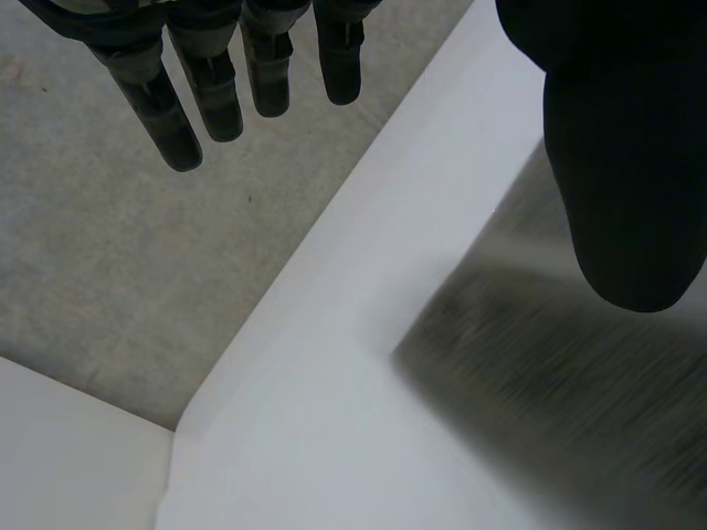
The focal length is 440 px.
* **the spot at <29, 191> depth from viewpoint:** 54.4cm
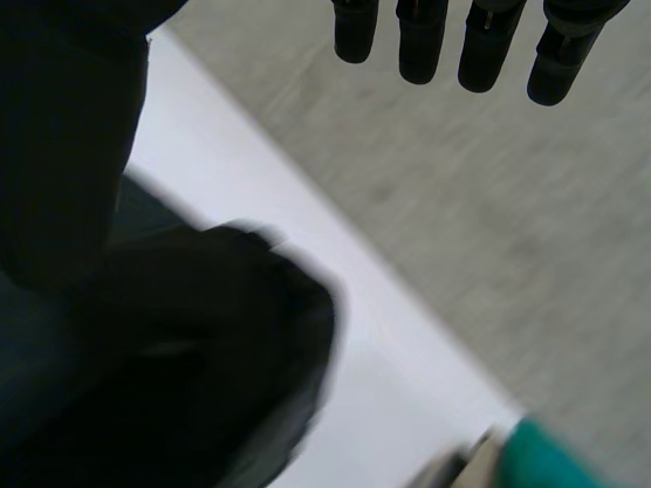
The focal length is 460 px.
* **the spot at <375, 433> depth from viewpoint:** 38.8cm
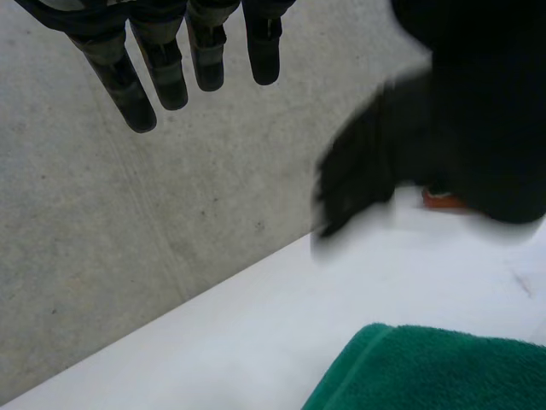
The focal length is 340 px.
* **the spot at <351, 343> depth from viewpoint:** 29.8cm
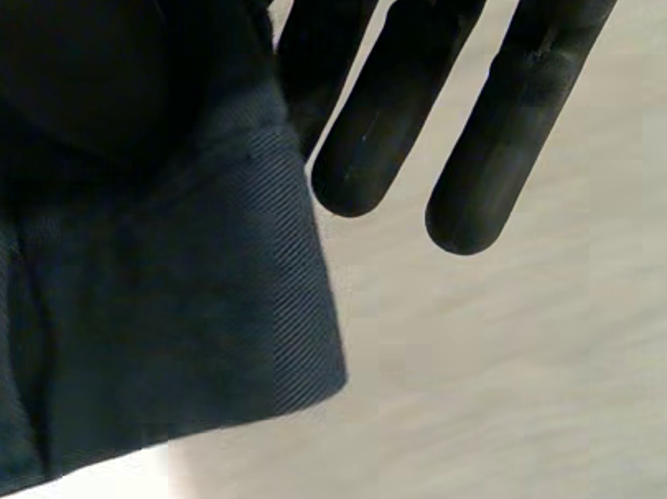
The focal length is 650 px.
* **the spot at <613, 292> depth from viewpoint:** 58.1cm
